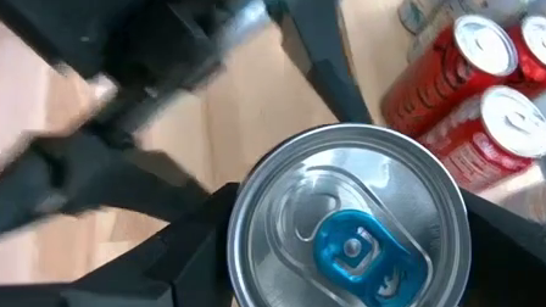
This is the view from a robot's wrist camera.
Q1. How far does the camera sit from point (280, 292), in cm?
A1. 8.4 centimetres

Q2. Tell me how far into the scene point (317, 138) sits, measured from the camera. In cm, please.
A2. 8.7 centimetres

Q3. So how far away from us is point (229, 205) in this picture, in cm?
A3. 9.2 centimetres

Q4. I want to know how far point (317, 138) is from point (280, 292). In cm, please.
A4. 3.3 centimetres

Q5. More than 32 centimetres between the camera and point (219, 40)? True or false?
A5. False

Q6. what is distance between point (229, 205) and point (26, 85)
In cm, please.
A6. 36.0 centimetres

Q7. Please tell me the depth of point (26, 85) as seen from the camera. In cm, please.
A7. 37.4 centimetres

Q8. What's the additional depth of point (123, 88) compared with point (83, 4), in cm?
A8. 4.8 centimetres

